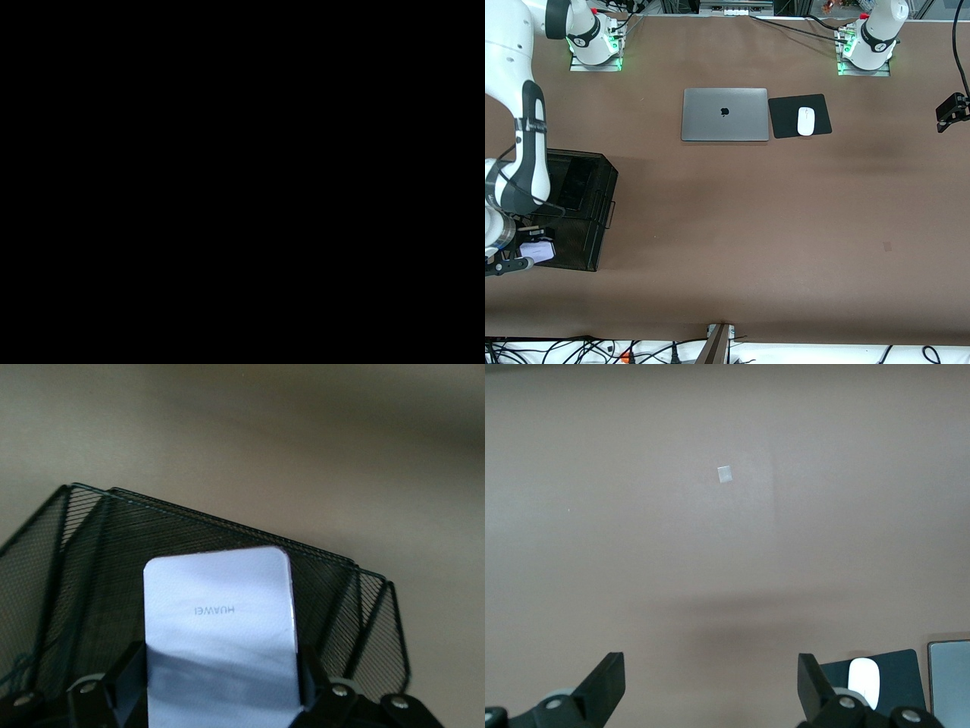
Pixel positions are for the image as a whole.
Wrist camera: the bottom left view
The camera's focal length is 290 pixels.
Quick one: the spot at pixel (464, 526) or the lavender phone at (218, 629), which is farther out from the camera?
The spot at pixel (464, 526) is the more distant one.
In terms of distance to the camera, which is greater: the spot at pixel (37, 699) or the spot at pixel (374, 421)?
The more distant is the spot at pixel (374, 421).
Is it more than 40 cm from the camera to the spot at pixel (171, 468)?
no
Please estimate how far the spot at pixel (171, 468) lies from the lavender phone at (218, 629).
Close to 18.1 cm.
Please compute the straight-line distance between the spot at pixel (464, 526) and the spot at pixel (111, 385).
My estimate is 36.4 cm.
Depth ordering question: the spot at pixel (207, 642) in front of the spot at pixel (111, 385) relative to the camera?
yes
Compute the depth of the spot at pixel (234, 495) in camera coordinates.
About 27.6 cm.
